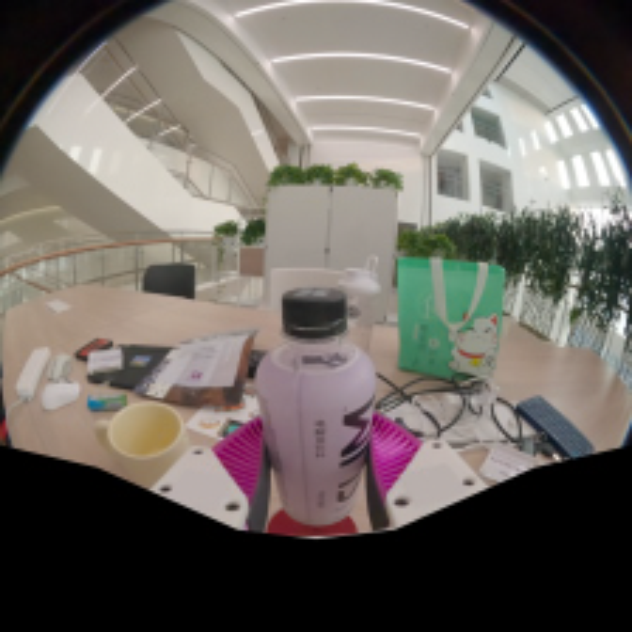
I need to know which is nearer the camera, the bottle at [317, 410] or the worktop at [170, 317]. Between the bottle at [317, 410] and the worktop at [170, 317], the one closer to the camera is the bottle.
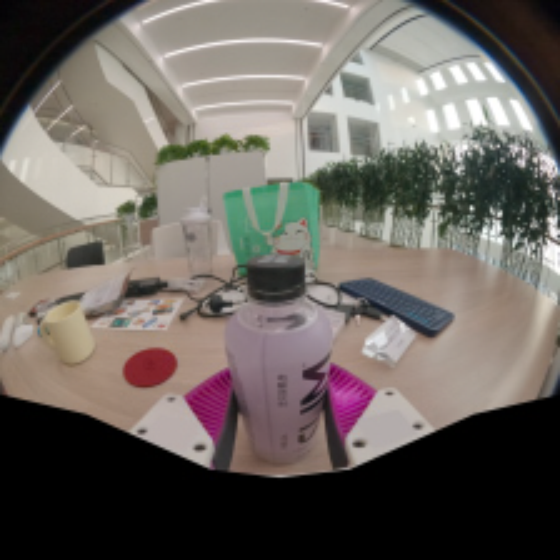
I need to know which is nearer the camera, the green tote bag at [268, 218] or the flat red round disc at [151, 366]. Between the green tote bag at [268, 218] and the flat red round disc at [151, 366], the one closer to the camera is the flat red round disc.
